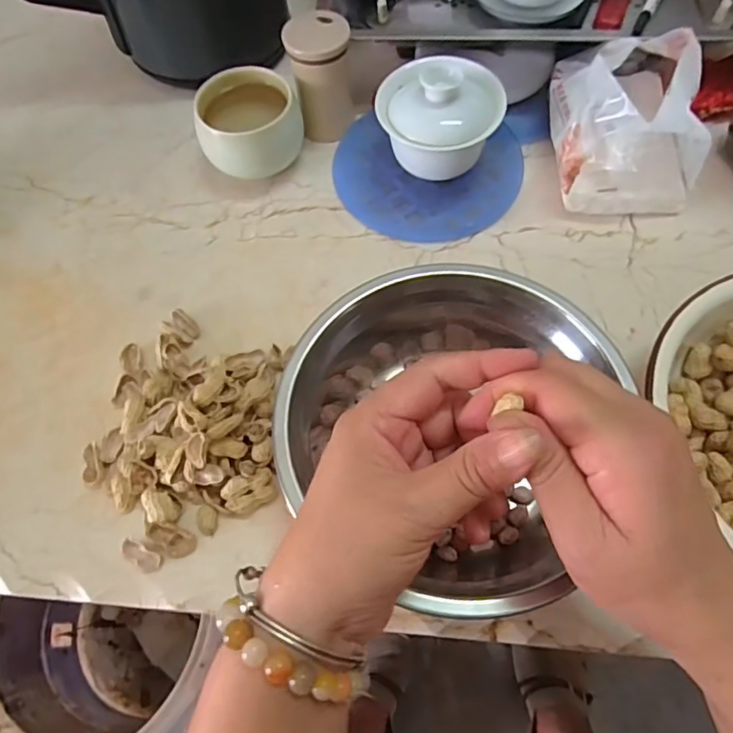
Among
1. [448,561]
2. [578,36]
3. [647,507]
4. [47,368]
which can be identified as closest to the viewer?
[647,507]

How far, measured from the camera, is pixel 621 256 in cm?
40.6

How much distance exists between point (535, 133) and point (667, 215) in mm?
128

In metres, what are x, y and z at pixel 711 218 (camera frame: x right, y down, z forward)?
(0.267, -0.114, 0.419)

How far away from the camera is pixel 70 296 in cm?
41.8

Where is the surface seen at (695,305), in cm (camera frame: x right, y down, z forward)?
(19.1, -3.5, 31.4)

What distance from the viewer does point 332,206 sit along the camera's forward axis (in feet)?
1.45

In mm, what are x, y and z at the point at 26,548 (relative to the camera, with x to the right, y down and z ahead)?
(-208, 111, 331)

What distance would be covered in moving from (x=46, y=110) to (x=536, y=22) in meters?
0.45

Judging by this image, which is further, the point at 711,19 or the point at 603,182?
the point at 711,19

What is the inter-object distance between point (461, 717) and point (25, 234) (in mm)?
700

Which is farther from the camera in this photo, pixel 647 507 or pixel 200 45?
pixel 200 45

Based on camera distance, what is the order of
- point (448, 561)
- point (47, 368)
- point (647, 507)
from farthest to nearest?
point (47, 368), point (448, 561), point (647, 507)

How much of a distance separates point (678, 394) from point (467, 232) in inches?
7.42

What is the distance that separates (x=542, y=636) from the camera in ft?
0.98

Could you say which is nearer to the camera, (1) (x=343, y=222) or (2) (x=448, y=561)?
(2) (x=448, y=561)

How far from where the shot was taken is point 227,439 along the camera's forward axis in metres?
0.32

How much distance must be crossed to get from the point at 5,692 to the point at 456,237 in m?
0.63

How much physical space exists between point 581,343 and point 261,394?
0.19m

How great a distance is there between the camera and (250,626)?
199 mm

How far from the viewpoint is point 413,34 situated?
0.48 meters

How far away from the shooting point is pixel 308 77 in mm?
425

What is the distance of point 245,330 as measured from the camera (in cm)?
39.2
